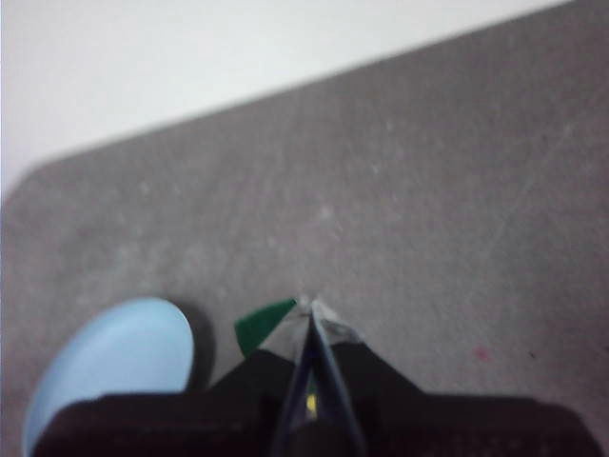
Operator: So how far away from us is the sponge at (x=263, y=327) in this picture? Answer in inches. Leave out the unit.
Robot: 16.9
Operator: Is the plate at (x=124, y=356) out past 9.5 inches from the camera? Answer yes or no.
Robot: yes
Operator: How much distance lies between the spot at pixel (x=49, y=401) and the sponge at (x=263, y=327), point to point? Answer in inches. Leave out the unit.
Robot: 10.4
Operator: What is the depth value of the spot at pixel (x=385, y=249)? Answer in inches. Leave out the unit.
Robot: 17.8
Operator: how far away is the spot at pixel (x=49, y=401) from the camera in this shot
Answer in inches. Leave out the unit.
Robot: 18.8
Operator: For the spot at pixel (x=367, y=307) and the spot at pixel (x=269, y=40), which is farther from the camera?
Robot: spot at pixel (x=269, y=40)
